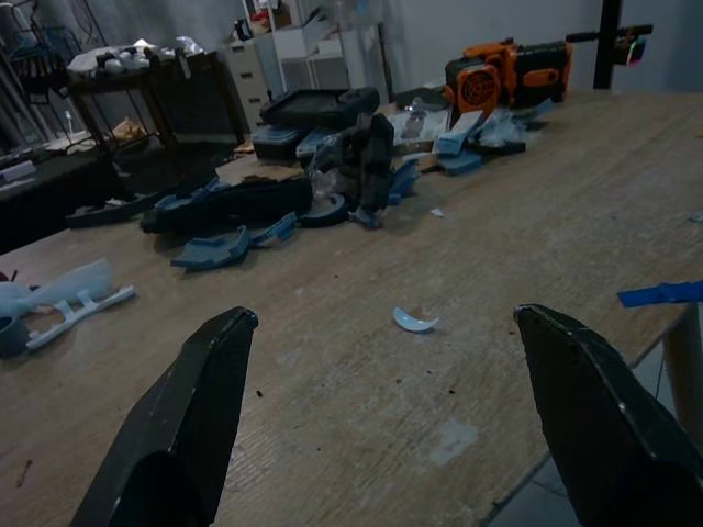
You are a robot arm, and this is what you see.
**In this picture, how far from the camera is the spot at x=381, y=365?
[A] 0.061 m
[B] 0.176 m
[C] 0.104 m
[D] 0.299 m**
D

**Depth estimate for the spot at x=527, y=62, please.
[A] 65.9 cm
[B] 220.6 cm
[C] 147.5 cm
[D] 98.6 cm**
A

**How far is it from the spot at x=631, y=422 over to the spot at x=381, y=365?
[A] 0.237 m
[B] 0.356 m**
A

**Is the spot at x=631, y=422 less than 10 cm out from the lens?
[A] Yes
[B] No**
A

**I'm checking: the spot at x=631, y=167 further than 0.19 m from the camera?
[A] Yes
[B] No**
A

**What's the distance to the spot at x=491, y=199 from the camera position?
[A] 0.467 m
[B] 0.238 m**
A

